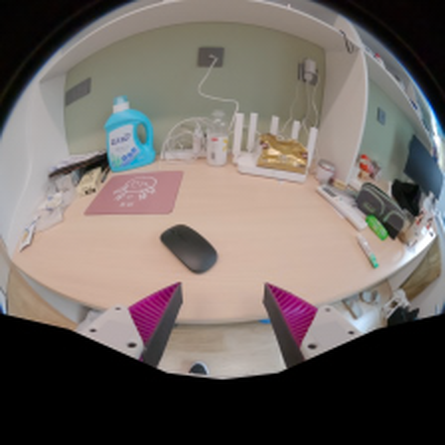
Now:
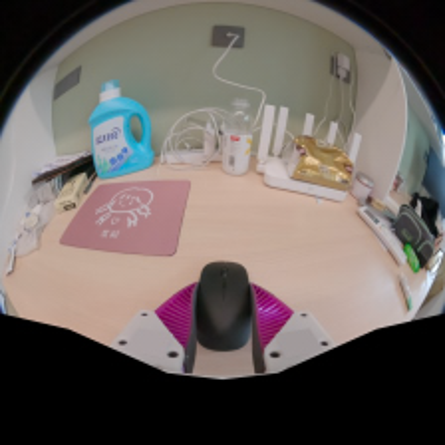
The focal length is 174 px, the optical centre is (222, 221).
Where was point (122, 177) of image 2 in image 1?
[131, 170]
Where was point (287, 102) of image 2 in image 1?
[257, 108]
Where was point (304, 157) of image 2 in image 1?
[267, 150]
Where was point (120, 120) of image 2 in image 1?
[130, 127]
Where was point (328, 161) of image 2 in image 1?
[287, 152]
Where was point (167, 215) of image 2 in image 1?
[167, 192]
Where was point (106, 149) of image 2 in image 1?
[119, 149]
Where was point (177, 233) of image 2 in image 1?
[174, 201]
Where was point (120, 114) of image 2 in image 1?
[130, 122]
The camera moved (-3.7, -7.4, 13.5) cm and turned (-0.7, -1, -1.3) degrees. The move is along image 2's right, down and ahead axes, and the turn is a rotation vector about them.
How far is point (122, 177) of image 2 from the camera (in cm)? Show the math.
In image 1: (131, 170)
Lens distortion: too large to triangulate
Estimated depth ~ 39.9 cm
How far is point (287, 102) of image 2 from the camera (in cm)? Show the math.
In image 1: (257, 108)
Lens distortion: too large to triangulate
Estimated depth ~ 39.9 cm
